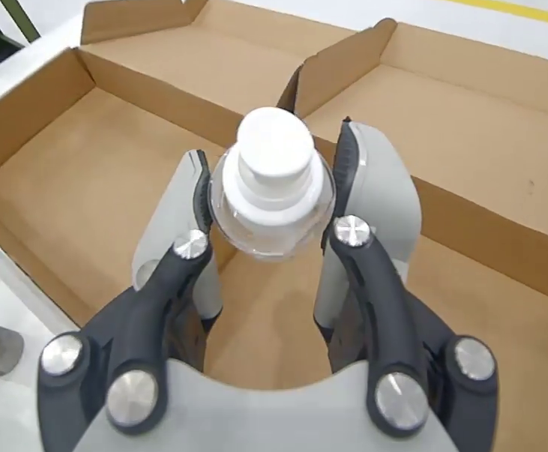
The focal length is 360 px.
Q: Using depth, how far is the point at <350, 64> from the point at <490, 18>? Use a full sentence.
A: The distance of the point at <350, 64> from the point at <490, 18> is about 1539 mm.
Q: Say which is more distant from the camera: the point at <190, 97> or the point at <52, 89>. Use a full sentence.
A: Of the pair the point at <190, 97> and the point at <52, 89>, the one farther out is the point at <52, 89>.
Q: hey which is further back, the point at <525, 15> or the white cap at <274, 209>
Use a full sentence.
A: Between the white cap at <274, 209> and the point at <525, 15>, the one that lies farther from the camera is the point at <525, 15>.
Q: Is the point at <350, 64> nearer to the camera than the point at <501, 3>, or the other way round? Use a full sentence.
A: In the depth comparison of the point at <501, 3> and the point at <350, 64>, the closer one is the point at <350, 64>.
